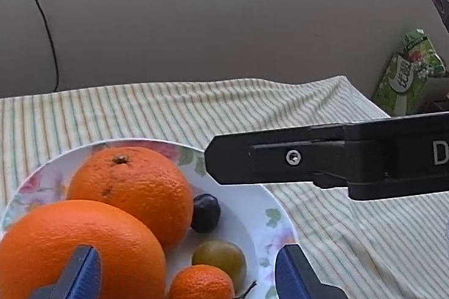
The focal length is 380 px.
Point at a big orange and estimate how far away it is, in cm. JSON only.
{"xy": [34, 252], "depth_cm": 13.1}
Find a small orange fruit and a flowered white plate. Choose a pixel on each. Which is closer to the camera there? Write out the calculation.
Small orange fruit: at (136, 180), depth ≈ 19.9 cm
Flowered white plate: at (255, 222), depth ≈ 24.5 cm
Depths: 19.9 < 24.5
Answer: small orange fruit
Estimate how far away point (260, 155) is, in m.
0.128
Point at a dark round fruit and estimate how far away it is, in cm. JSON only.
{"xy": [204, 205], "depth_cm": 24.6}
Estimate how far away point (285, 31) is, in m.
0.650
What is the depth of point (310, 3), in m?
0.631
